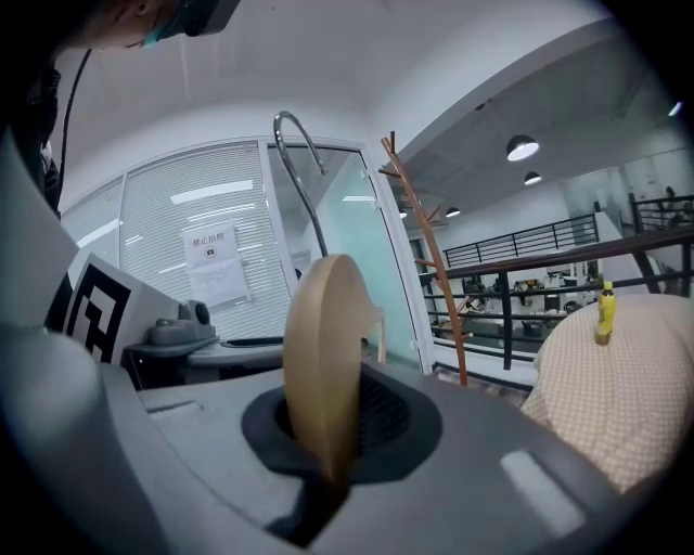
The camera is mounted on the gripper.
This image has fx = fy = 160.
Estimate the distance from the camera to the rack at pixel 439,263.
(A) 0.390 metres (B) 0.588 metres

B

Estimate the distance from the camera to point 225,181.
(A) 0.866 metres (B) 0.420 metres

A

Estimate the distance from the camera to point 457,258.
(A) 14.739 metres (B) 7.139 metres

B

